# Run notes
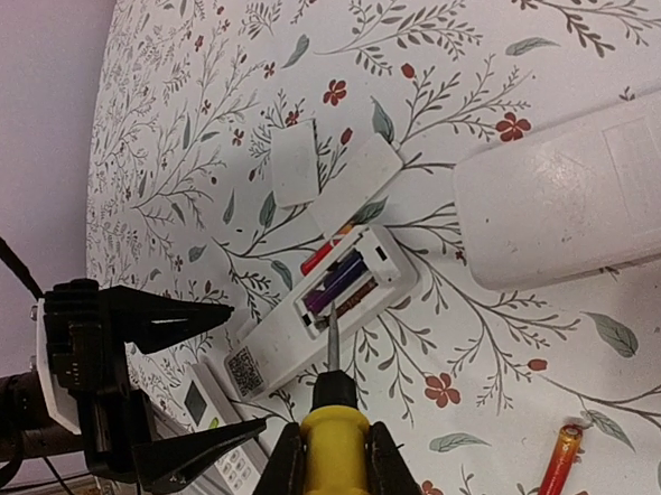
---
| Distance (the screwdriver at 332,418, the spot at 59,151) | 72 centimeters |
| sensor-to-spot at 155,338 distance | 24 centimeters |
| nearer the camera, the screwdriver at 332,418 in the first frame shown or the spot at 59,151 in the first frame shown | The screwdriver at 332,418 in the first frame shown |
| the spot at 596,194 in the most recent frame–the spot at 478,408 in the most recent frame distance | 10 centimeters |
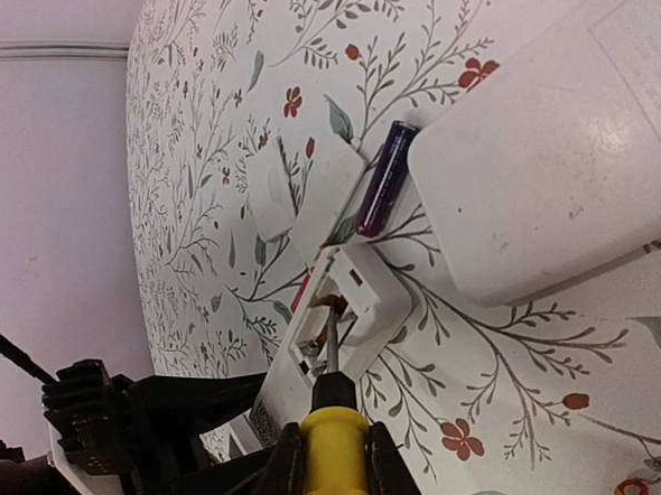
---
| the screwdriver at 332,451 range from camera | 8 centimeters |
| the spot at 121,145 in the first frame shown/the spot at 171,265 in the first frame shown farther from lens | The spot at 121,145 in the first frame shown |
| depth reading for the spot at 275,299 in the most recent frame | 21 centimeters |
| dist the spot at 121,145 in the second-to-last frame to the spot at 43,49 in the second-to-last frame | 36 centimeters |
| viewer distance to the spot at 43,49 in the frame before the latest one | 51 centimeters |
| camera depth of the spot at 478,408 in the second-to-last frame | 15 centimeters |
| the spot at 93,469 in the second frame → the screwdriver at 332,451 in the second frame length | 11 centimeters |
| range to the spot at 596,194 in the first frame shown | 11 centimeters |
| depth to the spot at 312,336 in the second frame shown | 16 centimeters |
